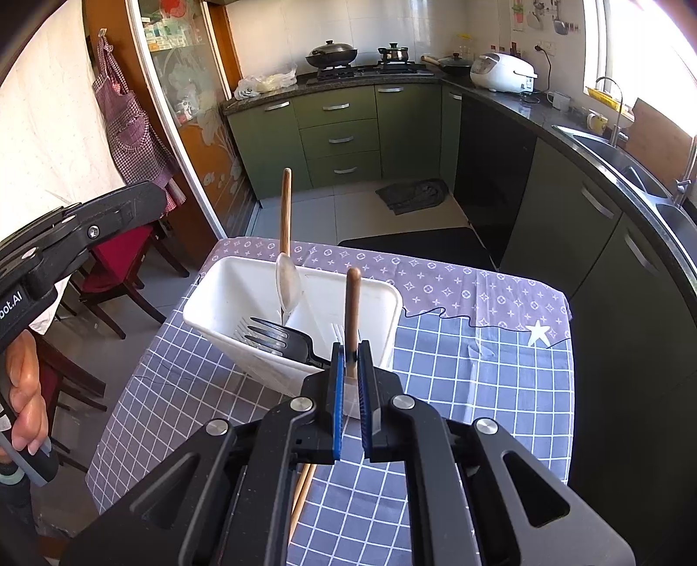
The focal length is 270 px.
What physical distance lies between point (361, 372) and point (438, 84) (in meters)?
1.692

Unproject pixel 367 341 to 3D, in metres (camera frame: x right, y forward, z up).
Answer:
(0.010, 0.119, -0.024)

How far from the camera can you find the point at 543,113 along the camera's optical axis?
665mm

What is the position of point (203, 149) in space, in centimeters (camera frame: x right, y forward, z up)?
(-70.9, 107.3, 68.7)

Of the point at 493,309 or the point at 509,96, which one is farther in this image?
the point at 509,96

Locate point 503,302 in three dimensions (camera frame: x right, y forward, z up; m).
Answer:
(0.210, 0.314, -0.021)

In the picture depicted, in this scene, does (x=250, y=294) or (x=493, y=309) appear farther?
(x=493, y=309)

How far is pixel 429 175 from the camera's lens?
170.9 centimetres

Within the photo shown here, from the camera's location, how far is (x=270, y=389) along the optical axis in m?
0.287

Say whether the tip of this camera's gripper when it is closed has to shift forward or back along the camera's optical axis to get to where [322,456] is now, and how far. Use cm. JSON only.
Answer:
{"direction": "back", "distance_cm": 6.2}

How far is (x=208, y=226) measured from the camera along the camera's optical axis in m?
1.210

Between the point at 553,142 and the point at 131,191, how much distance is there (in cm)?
92.1

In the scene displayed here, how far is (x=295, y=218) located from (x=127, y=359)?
4.634 feet

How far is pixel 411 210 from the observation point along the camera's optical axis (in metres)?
1.594

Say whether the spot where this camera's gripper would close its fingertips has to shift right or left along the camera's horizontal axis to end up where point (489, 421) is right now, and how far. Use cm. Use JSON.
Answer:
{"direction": "right", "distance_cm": 4.3}

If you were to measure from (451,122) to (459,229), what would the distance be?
630mm

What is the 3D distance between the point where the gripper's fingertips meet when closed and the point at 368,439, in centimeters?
6.0

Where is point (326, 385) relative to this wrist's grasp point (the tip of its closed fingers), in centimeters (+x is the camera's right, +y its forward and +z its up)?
(-0.8, -3.7, 0.1)

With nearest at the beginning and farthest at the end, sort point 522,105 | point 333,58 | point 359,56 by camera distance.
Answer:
point 522,105 < point 333,58 < point 359,56

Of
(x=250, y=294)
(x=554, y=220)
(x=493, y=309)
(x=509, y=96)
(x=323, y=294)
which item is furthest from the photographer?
(x=509, y=96)

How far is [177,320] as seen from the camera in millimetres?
371

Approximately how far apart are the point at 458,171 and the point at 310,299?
1513mm

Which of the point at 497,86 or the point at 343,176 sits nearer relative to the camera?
the point at 497,86

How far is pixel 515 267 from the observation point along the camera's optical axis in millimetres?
960

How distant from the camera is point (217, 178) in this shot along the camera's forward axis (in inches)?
48.34

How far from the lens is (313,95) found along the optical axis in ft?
3.988

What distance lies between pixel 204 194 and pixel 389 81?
1158 millimetres
